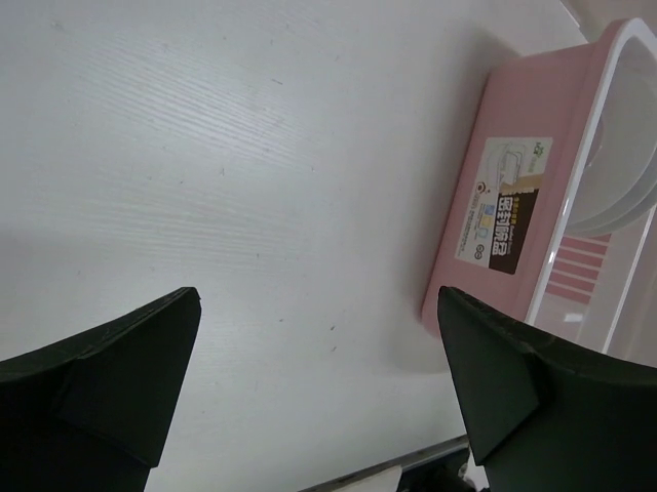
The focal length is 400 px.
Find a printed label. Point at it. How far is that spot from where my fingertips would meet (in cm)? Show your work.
Where the fingertips would meet: pixel (315, 295), depth: about 14.9 cm
Printed label: pixel (511, 166), depth: about 44.5 cm
Forward = object depth - fingertip depth = 44.5 - 14.9 = 29.6 cm
Right of the fingertips: about 20.6 cm
Down from the fingertips: about -11.1 cm
Straight-line distance = sqrt(forward^2 + right^2 + down^2) = sqrt(29.6^2 + 20.6^2 + (-11.1)^2) = 37.7 cm
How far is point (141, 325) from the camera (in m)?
0.106
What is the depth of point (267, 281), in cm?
36.9
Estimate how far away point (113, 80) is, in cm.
25.6
